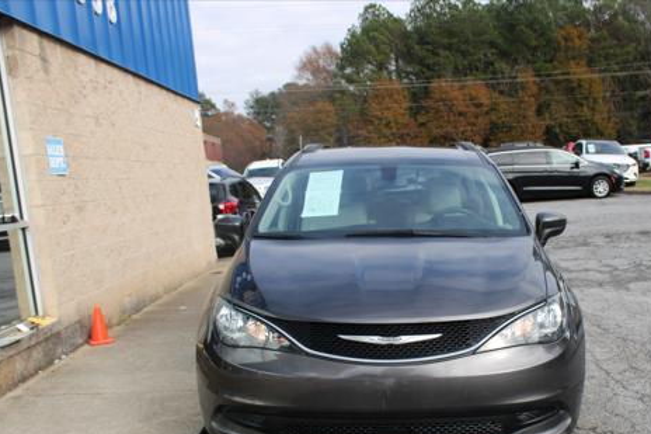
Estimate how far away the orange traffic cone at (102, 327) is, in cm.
596.1
